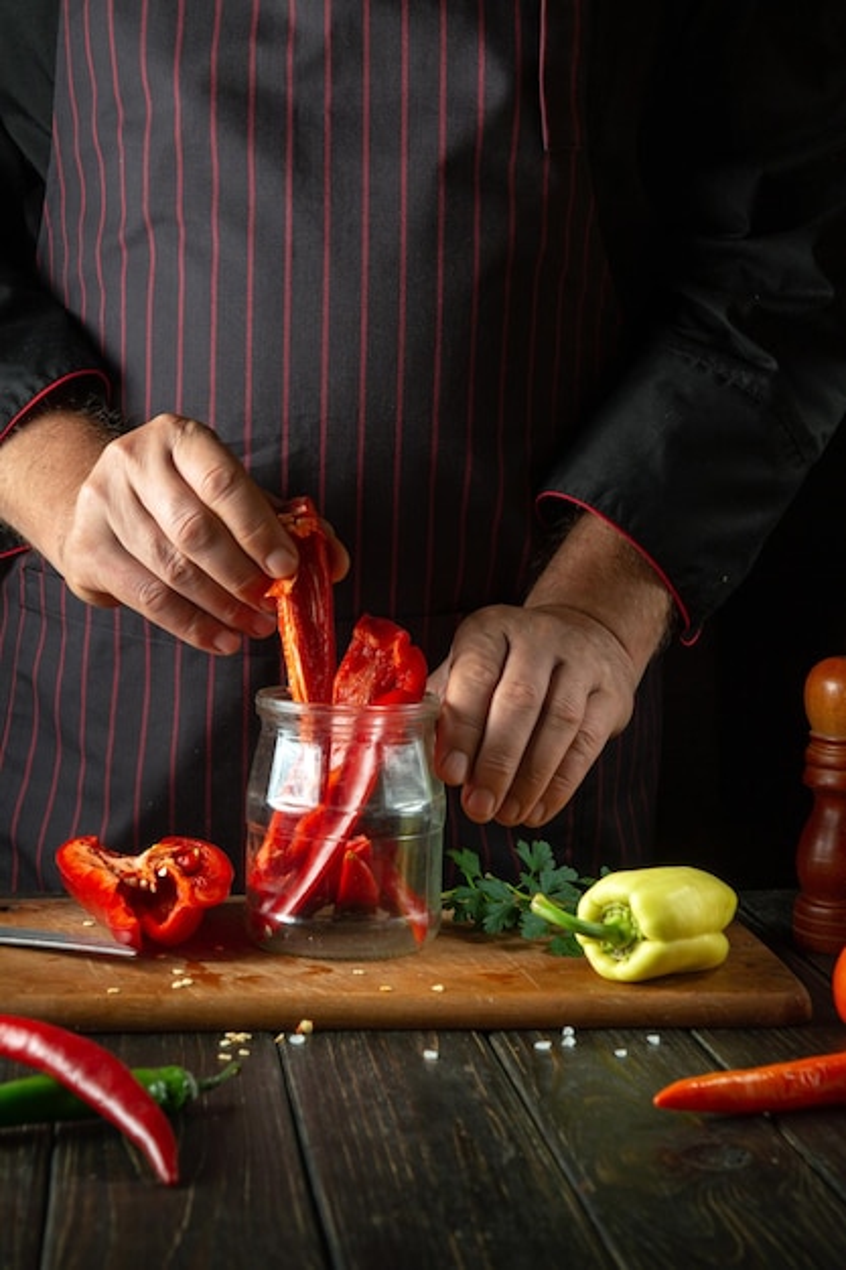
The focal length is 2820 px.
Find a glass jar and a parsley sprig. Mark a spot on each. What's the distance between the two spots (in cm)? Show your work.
Glass jar: pixel (343, 828), depth ~ 136.1 cm
Parsley sprig: pixel (514, 897), depth ~ 142.2 cm
Gap in the image plane ~ 9.3 cm
Depth gap = 142.2 - 136.1 = 6.1 cm
Straight-line distance = sqrt(gap in the image plane**2 + depth gap**2) = sqrt(9.3**2 + 6.1**2) = 11.1 cm
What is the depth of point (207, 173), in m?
1.550
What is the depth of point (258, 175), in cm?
154.0
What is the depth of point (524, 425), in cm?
160.3
